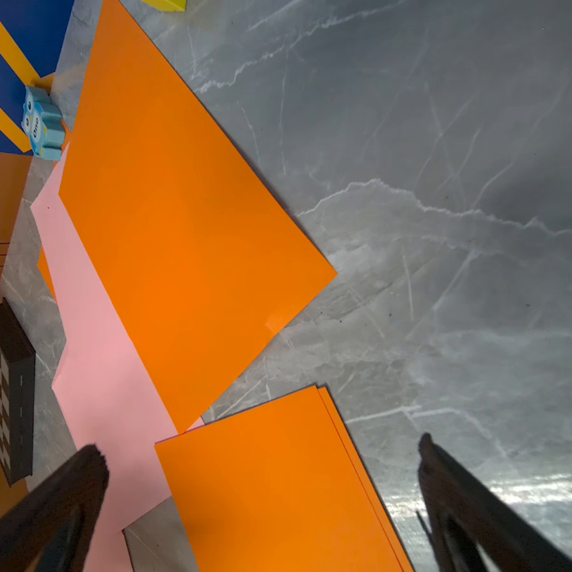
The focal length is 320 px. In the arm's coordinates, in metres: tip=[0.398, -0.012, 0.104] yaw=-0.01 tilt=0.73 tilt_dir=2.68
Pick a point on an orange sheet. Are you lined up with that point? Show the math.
Orange sheet: pixel (210, 269)
Where the gripper would land, going straight down: (374, 359)
Gap right in the picture ≈ -0.121 m
Gap up in the picture ≈ 0.033 m
Picture right, in the arm's axes = (cos(yaw), sin(yaw)) = (cos(-0.01), sin(-0.01)) = (1.000, -0.010)
Picture up, in the arm's axes = (-sin(yaw), cos(yaw)) = (0.010, 1.000)
Move = gap right × picture right + gap up × picture up = -0.121 × (1.000, -0.010) + 0.033 × (0.010, 1.000) = (-0.121, 0.034) m
Target = tip + move = (0.398, -0.012) + (-0.121, 0.034) = (0.277, 0.022) m
Distance to move = √((-0.121)² + 0.034²) = 0.126 m
Lined up (within 0.02 m)? 0.126 ≥ 0.02, so no
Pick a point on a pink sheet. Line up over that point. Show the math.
Pink sheet: pixel (115, 413)
Where the gripper would land, going straight down: (374, 359)
Gap right in the picture ≈ -0.289 m
Gap up in the picture ≈ -0.139 m
Picture right, in the arm's axes = (cos(yaw), sin(yaw)) = (cos(-0.01), sin(-0.01)) = (1.000, -0.010)
Picture up, in the arm's axes = (-sin(yaw), cos(yaw)) = (0.010, 1.000)
Move = gap right × picture right + gap up × picture up = -0.289 × (1.000, -0.010) + (-0.139) × (0.010, 1.000) = (-0.290, -0.136) m
Target = tip + move = (0.398, -0.012) + (-0.290, -0.136) = (0.108, -0.148) m
Distance to move = √((-0.290)² + (-0.136)²) = 0.320 m
Lined up before the move (within 0.02 m)? 0.320 ≥ 0.02, so no
